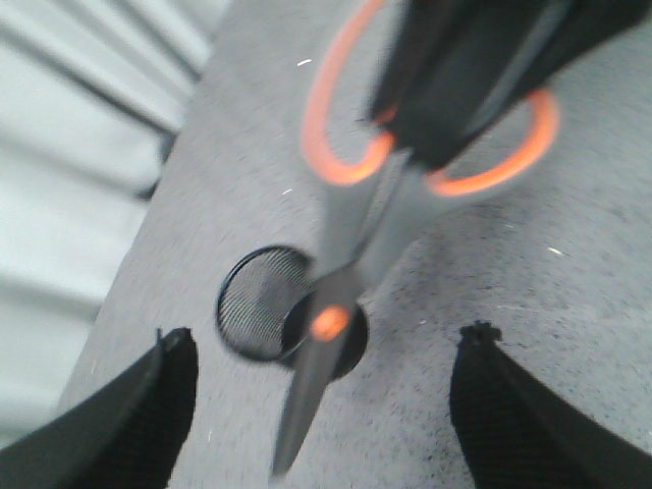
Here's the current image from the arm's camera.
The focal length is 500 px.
(1) distance camera pixel (439, 373)
In inches, please. Digits only.
Solution: 14.9
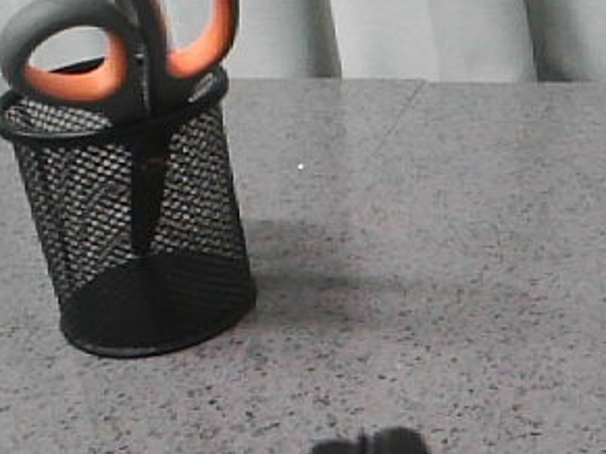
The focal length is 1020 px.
(2) distance camera pixel (527, 317)
In inches, please. Digits only.
Solution: 15.6
